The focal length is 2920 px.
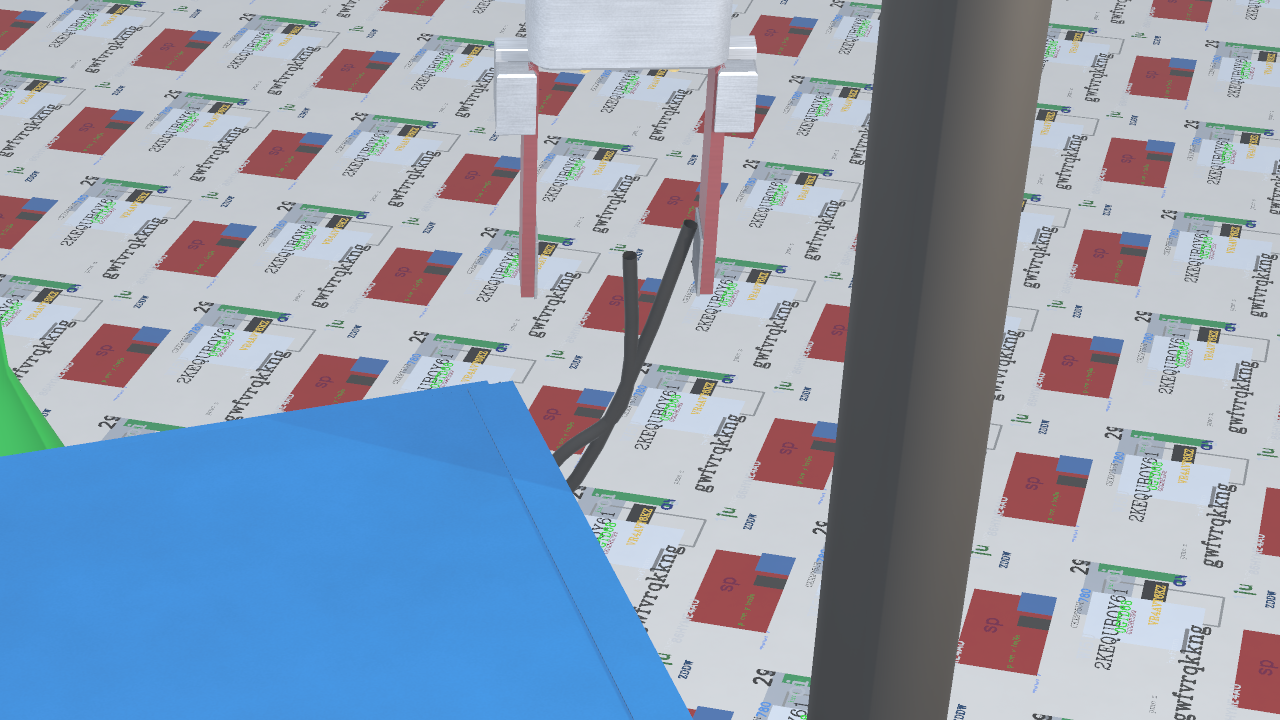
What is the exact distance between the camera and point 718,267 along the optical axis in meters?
3.67

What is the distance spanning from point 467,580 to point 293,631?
0.06m

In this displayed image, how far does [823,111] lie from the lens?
4061 millimetres

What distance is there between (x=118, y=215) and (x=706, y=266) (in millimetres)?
2703

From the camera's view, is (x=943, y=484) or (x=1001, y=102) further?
(x=943, y=484)

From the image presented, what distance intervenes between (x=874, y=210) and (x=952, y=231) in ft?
0.08

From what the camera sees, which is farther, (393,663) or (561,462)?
(561,462)

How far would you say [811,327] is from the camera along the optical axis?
3.54m

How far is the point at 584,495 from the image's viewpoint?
3.21 meters

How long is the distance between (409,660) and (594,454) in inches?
16.82

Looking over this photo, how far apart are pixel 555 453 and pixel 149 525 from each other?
38.1 cm

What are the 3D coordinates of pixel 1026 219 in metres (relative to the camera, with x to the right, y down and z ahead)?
(0.501, -0.182, 3.781)

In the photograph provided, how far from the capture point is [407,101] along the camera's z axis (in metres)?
4.09

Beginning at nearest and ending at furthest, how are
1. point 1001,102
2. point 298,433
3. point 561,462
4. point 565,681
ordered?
1. point 1001,102
2. point 565,681
3. point 298,433
4. point 561,462

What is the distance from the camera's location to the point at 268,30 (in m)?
4.30

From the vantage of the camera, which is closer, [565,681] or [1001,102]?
[1001,102]

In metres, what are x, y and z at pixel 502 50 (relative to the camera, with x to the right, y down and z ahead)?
(-0.053, -0.119, 1.118)

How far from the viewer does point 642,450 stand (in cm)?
329.6

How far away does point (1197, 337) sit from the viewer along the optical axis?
3516 mm

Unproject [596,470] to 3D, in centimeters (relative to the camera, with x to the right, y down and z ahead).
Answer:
(-4.9, 12.3, 326.0)

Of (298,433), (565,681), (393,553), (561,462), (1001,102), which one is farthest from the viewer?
(561,462)

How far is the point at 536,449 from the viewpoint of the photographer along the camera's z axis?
0.93 metres

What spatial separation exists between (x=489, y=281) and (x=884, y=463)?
2.80m
